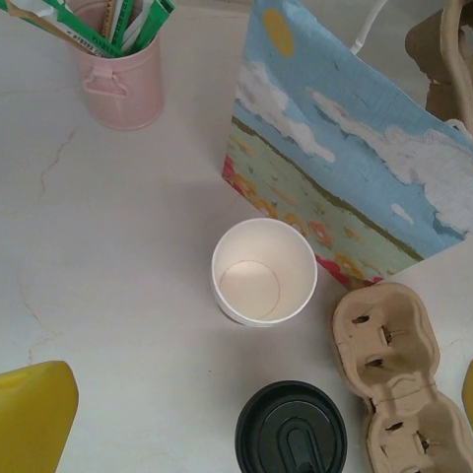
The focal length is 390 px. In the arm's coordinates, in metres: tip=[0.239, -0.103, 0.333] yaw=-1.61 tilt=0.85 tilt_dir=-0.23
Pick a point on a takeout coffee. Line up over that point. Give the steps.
Takeout coffee: pixel (291, 429)
Spot straight below the gripper: (201, 388)
Error right in the picture: about 0.063 m
Error up in the picture: about -0.030 m
Picture right, in the arm's axes = (cos(yaw), sin(yaw)) = (cos(-1.61), sin(-1.61)) = (-0.039, -0.999)
Picture up, in the arm's axes = (-sin(yaw), cos(yaw)) = (0.999, -0.039)
Move = error right * picture right + error up * picture up = 0.063 * (-0.039, -0.999) + (-0.030) * (0.999, -0.039) = (-0.032, -0.062) m
Target = tip + move = (0.239, -0.103) + (-0.032, -0.062) = (0.207, -0.165) m
Length of the move = sqrt((-0.032)^2 + (-0.062)^2) = 0.070 m
Lined up before moving (within 0.02 m)? 0.070 >= 0.02, so no
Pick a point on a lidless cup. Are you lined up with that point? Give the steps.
Lidless cup: pixel (263, 271)
Spot straight below the gripper: (201, 388)
Error right in the picture: about 0.057 m
Error up in the picture: about 0.114 m
Picture right, in the arm's axes = (cos(yaw), sin(yaw)) = (cos(-1.61), sin(-1.61)) = (-0.039, -0.999)
Picture up, in the arm's axes = (-sin(yaw), cos(yaw)) = (0.999, -0.039)
Move = error right * picture right + error up * picture up = 0.057 * (-0.039, -0.999) + 0.114 * (0.999, -0.039) = (0.112, -0.061) m
Target = tip + move = (0.239, -0.103) + (0.112, -0.061) = (0.351, -0.164) m
Length of the move = sqrt(0.112^2 + (-0.061)^2) = 0.128 m
Lined up (within 0.02 m)? 0.128 >= 0.02, so no
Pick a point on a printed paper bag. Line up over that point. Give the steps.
Printed paper bag: pixel (371, 168)
Spot straight below the gripper: (201, 388)
Error right in the picture: about 0.099 m
Error up in the picture: about 0.141 m
Picture right, in the arm's axes = (cos(yaw), sin(yaw)) = (cos(-1.61), sin(-1.61)) = (-0.039, -0.999)
Picture up, in the arm's axes = (-sin(yaw), cos(yaw)) = (0.999, -0.039)
Move = error right * picture right + error up * picture up = 0.099 * (-0.039, -0.999) + 0.141 * (0.999, -0.039) = (0.137, -0.104) m
Target = tip + move = (0.239, -0.103) + (0.137, -0.104) = (0.376, -0.207) m
Length of the move = sqrt(0.137^2 + (-0.104)^2) = 0.172 m
Lined up before moving (within 0.02 m)? 0.172 >= 0.02, so no
